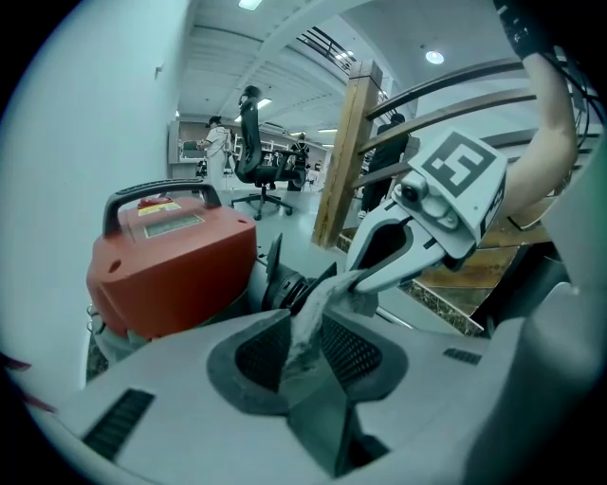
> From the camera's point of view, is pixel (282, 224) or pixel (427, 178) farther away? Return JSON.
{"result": "pixel (282, 224)"}
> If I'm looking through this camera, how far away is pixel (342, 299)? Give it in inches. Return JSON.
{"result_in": 5.4}
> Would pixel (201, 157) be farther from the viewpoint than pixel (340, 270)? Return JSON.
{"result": true}
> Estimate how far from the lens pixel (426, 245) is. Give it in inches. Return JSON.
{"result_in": 4.4}
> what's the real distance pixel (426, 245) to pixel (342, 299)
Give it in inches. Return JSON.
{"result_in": 3.9}
